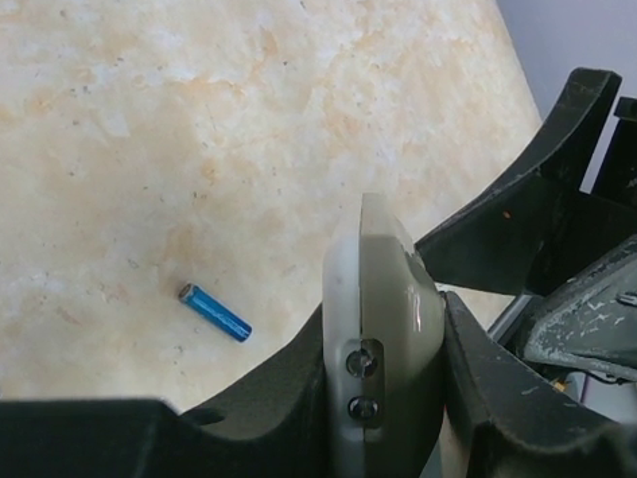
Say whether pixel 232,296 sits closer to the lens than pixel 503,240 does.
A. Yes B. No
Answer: B. No
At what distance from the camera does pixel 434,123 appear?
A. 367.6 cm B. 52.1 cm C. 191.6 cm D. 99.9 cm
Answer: B. 52.1 cm
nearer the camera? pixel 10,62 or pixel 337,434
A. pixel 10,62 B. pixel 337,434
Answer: B. pixel 337,434
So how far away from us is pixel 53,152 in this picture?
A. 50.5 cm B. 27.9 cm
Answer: B. 27.9 cm
